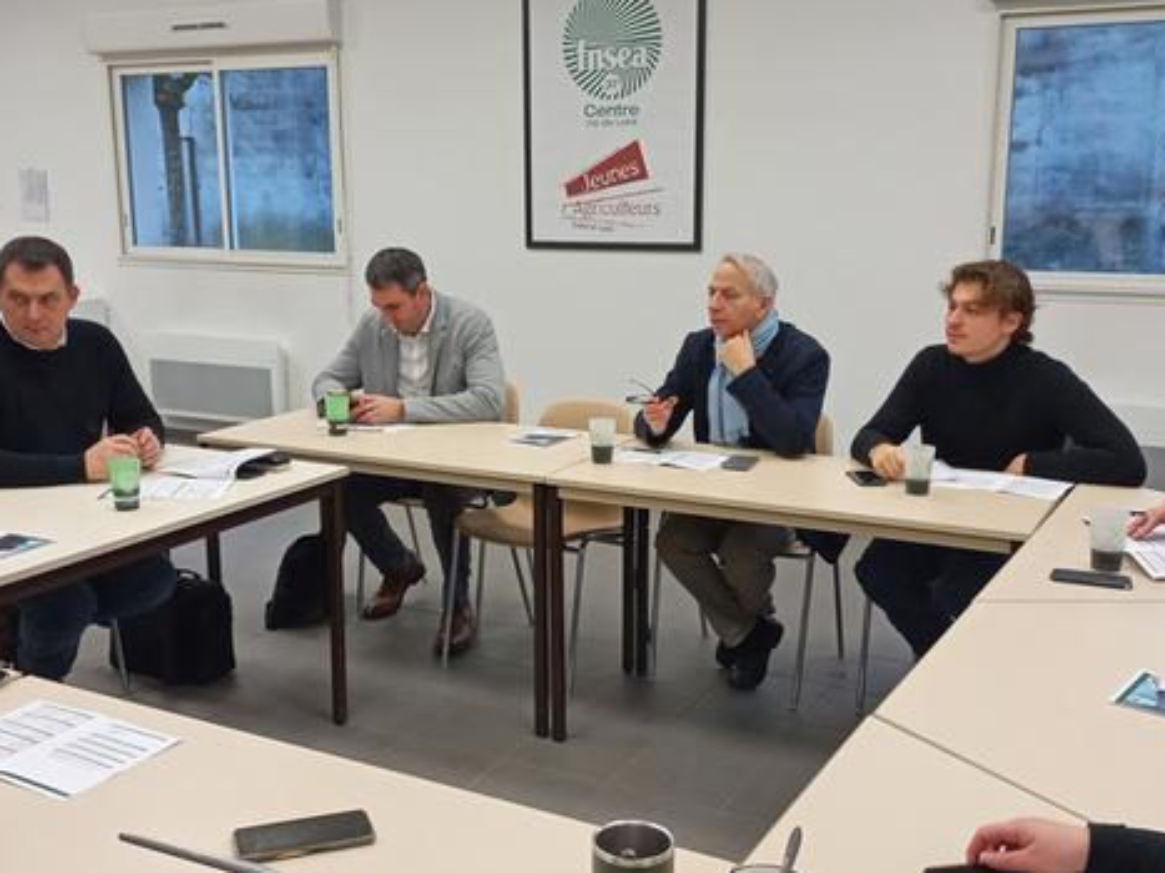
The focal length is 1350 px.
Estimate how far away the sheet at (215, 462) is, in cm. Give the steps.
Edge pixels: (165, 456), (285, 462)
Physical span across the view ≈ 33.5 cm
Apparent span = √((285 - 165)² + (462 - 456)²) = 120 px
Depth = focal length · physical span / apparent span = 1350 · 33.5 / 120 = 376.9 cm
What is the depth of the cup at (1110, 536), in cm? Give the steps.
Edge pixels: (1111, 508), (1105, 572)
Physical span across the view ≈ 12.9 cm
Apparent span = √((1111 - 1105)² + (572 - 508)²) = 64 px
Depth = focal length · physical span / apparent span = 1350 · 12.9 / 64 = 272.1 cm
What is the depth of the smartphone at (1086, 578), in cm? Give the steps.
Edge pixels: (1050, 573), (1132, 582)
Physical span across the view ≈ 15.9 cm
Apparent span = √((1132 - 1050)² + (582 - 573)²) = 82 px
Depth = focal length · physical span / apparent span = 1350 · 15.9 / 82 = 261.8 cm
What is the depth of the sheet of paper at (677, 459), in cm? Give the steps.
Edge pixels: (616, 453), (724, 463)
Physical span across the view ≈ 30.2 cm
Apparent span = √((724 - 616)² + (463 - 453)²) = 108 px
Depth = focal length · physical span / apparent span = 1350 · 30.2 / 108 = 377.5 cm
